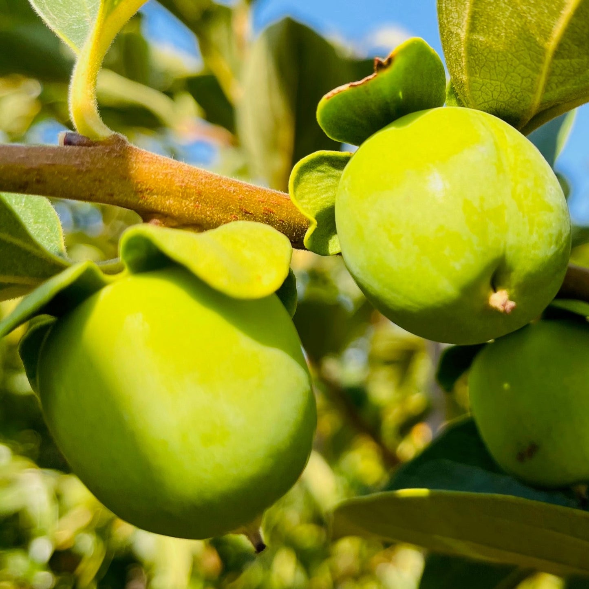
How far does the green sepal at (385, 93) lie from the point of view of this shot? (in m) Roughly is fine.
It's about 0.18 m away.
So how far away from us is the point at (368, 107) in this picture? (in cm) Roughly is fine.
Somewhere near 18 cm.
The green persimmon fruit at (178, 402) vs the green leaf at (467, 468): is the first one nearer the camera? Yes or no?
Yes
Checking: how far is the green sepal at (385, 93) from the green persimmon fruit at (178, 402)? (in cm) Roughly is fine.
I'd say 7 cm.
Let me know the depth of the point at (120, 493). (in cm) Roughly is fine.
Its depth is about 15 cm.
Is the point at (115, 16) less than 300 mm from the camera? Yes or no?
Yes
